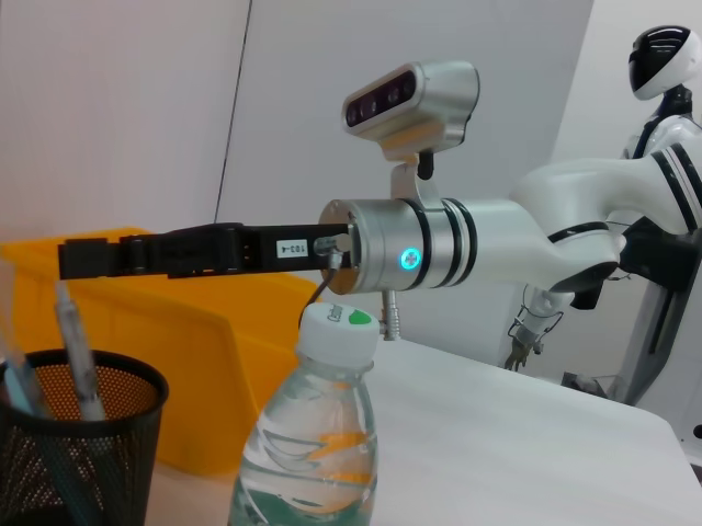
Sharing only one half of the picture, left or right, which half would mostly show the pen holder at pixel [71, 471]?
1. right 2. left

2

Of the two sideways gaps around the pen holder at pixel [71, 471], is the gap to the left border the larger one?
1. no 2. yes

1

